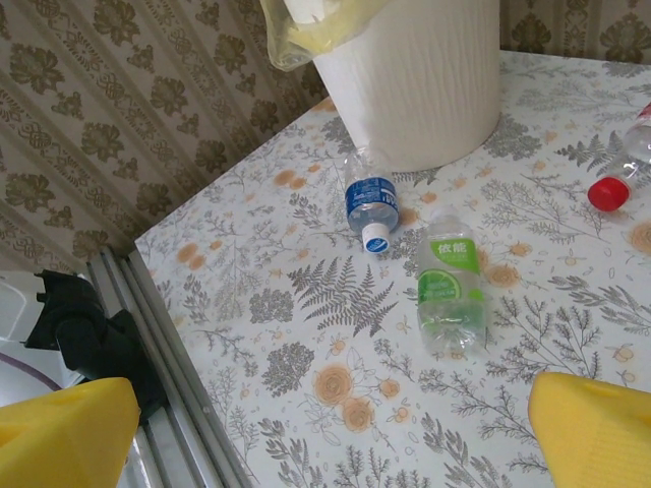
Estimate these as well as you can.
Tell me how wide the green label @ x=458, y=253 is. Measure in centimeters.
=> 3.8 cm
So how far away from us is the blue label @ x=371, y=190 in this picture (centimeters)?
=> 47.3 cm
